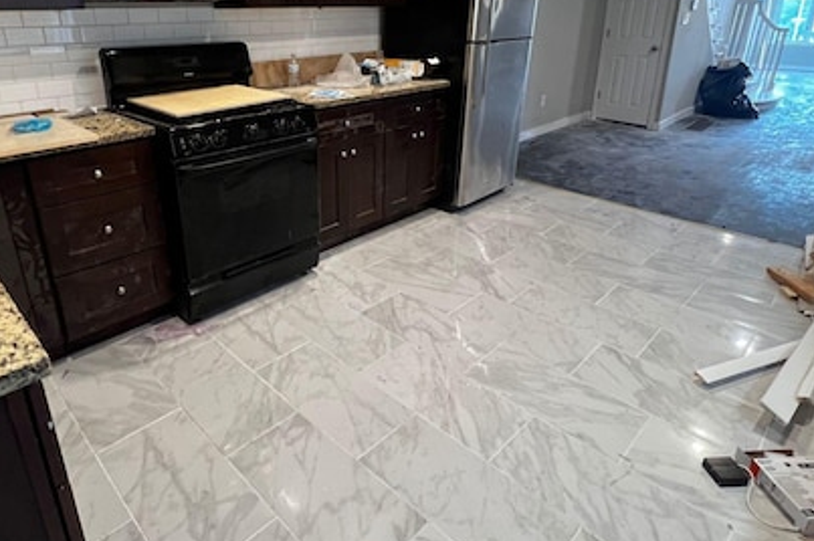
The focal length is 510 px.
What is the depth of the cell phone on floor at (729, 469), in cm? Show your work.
Endpoints: (705, 471), (748, 471)
Physical span ≈ 13.8 cm
Apparent span = 748 − 705 = 43 px
Depth = focal length × physical span ÷ apparent span = 510 × 13.8 ÷ 43 = 163.7 cm
